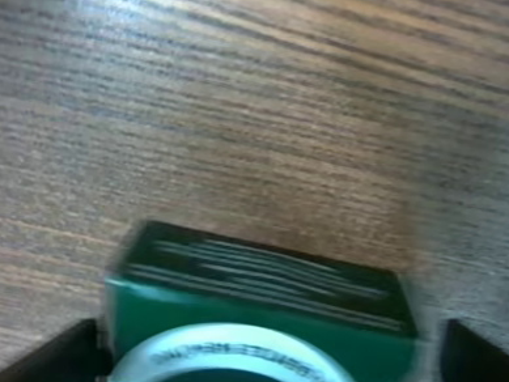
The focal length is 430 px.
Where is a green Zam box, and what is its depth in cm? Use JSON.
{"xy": [264, 332], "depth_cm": 7.9}
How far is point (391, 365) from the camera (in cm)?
8.2
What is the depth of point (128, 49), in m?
0.09
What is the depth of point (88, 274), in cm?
11.2
